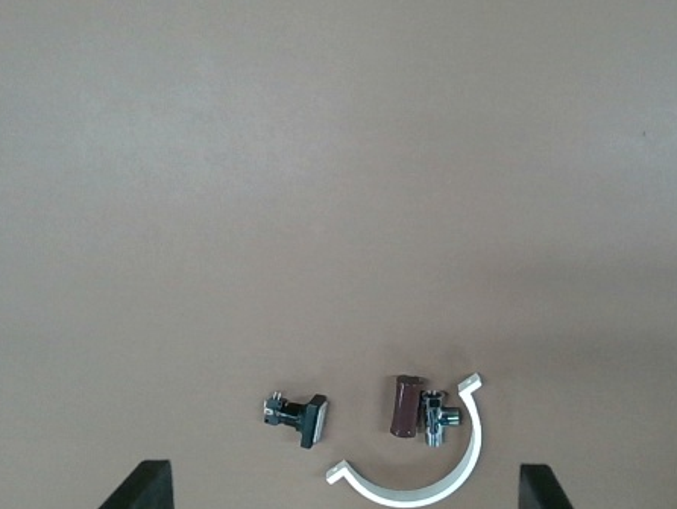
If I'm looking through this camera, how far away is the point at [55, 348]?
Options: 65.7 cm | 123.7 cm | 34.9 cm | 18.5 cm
65.7 cm
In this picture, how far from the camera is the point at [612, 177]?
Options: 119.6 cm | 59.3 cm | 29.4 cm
59.3 cm
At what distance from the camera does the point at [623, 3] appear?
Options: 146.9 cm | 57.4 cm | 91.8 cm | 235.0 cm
57.4 cm
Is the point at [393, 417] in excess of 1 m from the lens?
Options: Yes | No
No
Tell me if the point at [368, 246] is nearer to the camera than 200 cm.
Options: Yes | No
Yes
